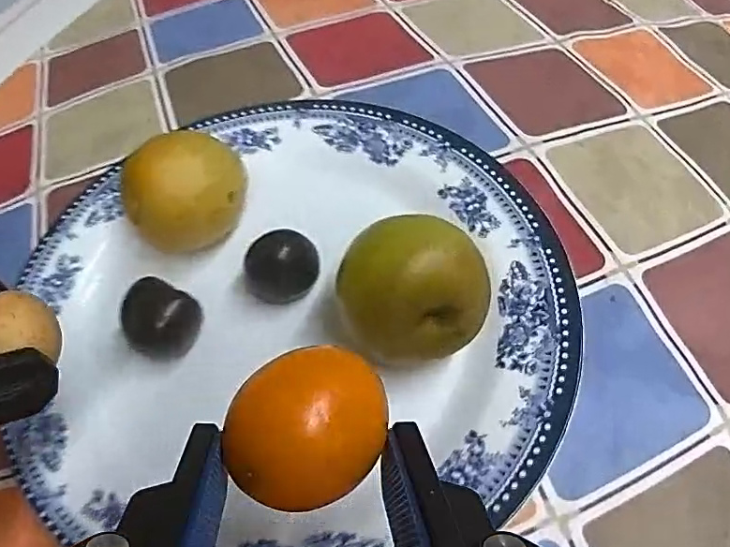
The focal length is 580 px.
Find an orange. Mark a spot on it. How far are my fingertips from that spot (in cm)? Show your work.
Where the fingertips would meet: at (308, 443), depth ≈ 12.9 cm
Orange: at (307, 423), depth ≈ 10.7 cm
Ahead = object depth − fingertip depth = 10.7 − 12.9 = -2.2 cm
Right of the fingertips ≈ 0.0 cm
Down from the fingertips ≈ -1.0 cm
Total distance = √(ahead² + right² + down²) = √((-2.2)² + 0.0² + (-1.0)²) = 2.4 cm
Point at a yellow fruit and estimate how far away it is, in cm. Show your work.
Pixel: (183, 183)
Edge pixels: (122, 191), (245, 191)
Apparent size = 245 − 122 = 123 px
Actual size ≈ 4.7 cm
Depth = focal length × actual size / apparent size = 580 × 4.7 / 123 = 22.2 cm
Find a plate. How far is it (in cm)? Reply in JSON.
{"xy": [329, 165], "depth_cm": 24.8}
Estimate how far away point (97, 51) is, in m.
0.35
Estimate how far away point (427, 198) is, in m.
0.23
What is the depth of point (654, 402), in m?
0.17
